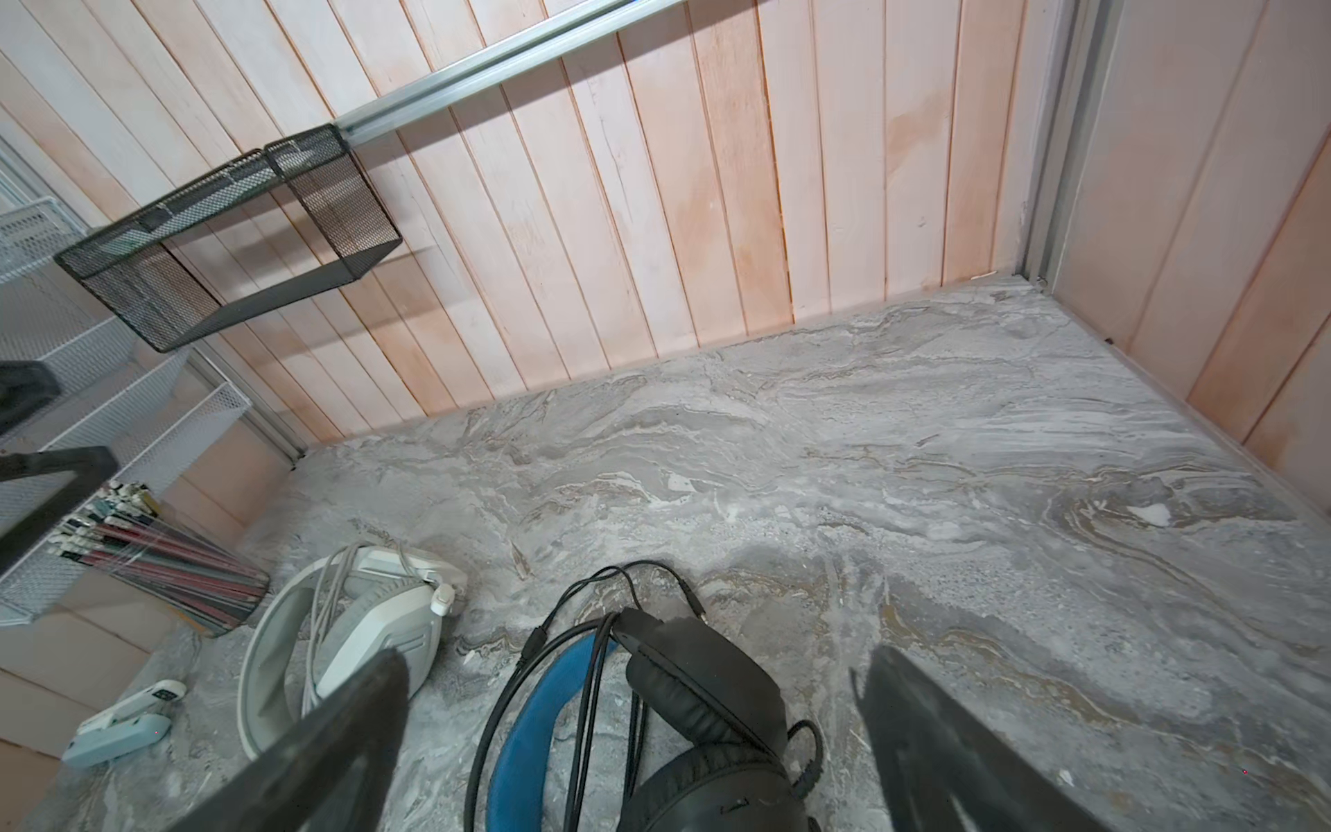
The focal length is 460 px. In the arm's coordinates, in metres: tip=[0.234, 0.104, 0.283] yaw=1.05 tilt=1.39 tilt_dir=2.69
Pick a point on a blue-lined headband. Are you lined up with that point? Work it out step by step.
Blue-lined headband: pixel (536, 726)
Going straight down, the gripper lands: below the image
Offset right in the image ≈ -0.162 m
Offset up in the image ≈ 0.092 m
Image right, in the arm's axes = (cos(yaw), sin(yaw)) = (cos(1.05), sin(1.05)) = (0.498, 0.867)
Image up, in the arm's axes = (-sin(yaw), cos(yaw)) = (-0.867, 0.498)
Move = offset right × image right + offset up × image up = -0.162 × (0.498, 0.867) + 0.092 × (-0.867, 0.498) = (-0.160, -0.095) m
Goal = tip + move = (0.234, 0.104) + (-0.160, -0.095) = (0.074, 0.009) m
Distance to move = √((-0.160)² + (-0.095)²) = 0.186 m
Lined up (within 0.02 m)? 0.186 ≥ 0.02, so no
